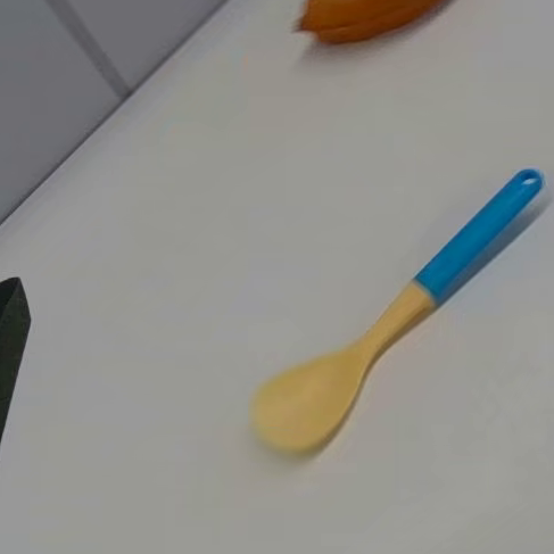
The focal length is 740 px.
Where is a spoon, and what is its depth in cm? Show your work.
Pixel: (389, 314)
Endpoints: (262, 442), (542, 209)
Apparent size = sqrt((542 - 262)**2 + (442 - 209)**2) = 364 px
Actual size ~ 17.7 cm
Distance = focal length * actual size / apparent size = 740 * 17.7 / 364 = 36.0 cm
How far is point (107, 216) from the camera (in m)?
0.46
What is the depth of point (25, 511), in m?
0.39
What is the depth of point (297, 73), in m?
0.45
